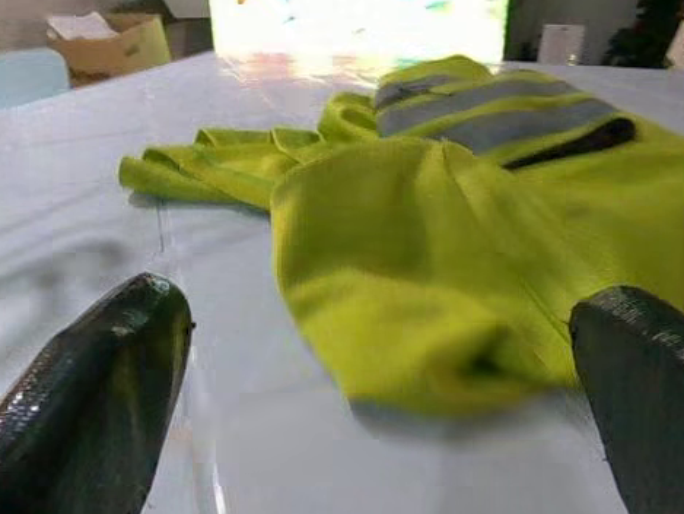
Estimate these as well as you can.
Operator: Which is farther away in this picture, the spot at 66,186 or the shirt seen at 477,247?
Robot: The spot at 66,186.
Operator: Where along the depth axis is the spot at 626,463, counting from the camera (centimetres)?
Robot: 8.6 centimetres.
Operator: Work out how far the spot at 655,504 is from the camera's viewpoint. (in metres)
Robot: 0.078 metres.
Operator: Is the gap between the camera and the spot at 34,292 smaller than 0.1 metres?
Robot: No.
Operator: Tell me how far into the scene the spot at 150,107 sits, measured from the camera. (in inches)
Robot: 19.3 inches.
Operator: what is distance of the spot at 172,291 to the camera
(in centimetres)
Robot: 9.4 centimetres.
